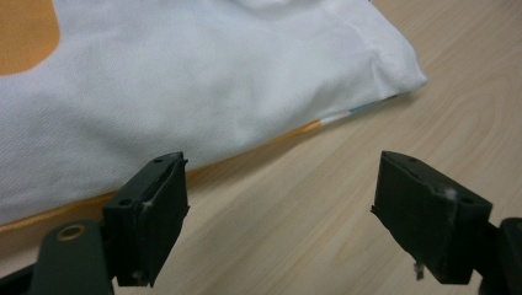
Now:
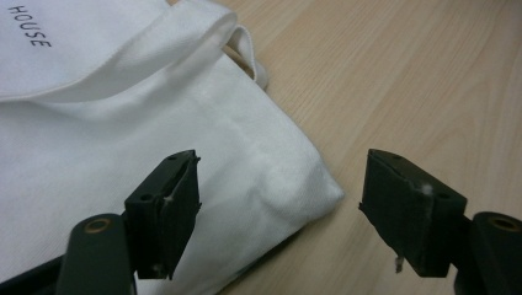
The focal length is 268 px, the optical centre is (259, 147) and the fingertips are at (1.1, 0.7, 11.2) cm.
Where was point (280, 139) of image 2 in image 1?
[389, 38]
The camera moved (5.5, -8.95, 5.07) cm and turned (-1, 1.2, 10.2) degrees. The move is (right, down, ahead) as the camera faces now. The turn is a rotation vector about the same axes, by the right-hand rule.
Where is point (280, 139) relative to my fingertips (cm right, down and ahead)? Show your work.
Same point in image 1: (389, 38)
Lens distortion: small
With the camera's turn undone = (389, 38) rotated by (1, -1.2, -10.2) degrees = (362, 13)
Parallax in y = 13 - 139 = -126 px
Pixels from centre = 13 - 147 = -134 px
Depth = (focal length * move down - pixels from centre * move ahead) / parallax = (268 * (-8.95) - (-134) * 5.07) / (-126) = (-2398.6 - (-679.38)) / (-126) = -1719.22 / (-126) = 13.6 cm
Right of the camera = (x - centre x) * depth / focal length = (280 - 259) * 13.6 / 268 = 1.1 cm
Down from the camera = (y - centre y) * depth / focal length = (139 - 147) * 13.6 / 268 = -0.4 cm
From the fingertips = (right, down, depth) - fingertips = (1.1, -0.4, 13.6) - (1.1, 0.7, 11.2) = (0.0, -1.1, 2.4) cm
Between the fingers? no
